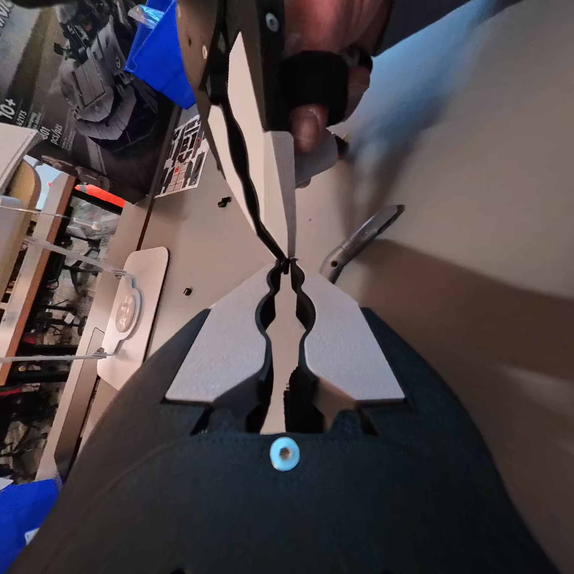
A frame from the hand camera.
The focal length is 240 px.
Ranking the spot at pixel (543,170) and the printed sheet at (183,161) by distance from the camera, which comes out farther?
The printed sheet at (183,161) sits farther back.
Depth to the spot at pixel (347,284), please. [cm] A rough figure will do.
The depth is 19 cm.
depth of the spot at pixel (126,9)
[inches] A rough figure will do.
I'd estimate 17 in.
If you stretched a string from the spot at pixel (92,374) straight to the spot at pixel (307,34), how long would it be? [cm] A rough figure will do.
I'd say 57 cm.
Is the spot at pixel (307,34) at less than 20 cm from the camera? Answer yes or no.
Yes
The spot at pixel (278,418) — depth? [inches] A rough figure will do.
That's 8 in.
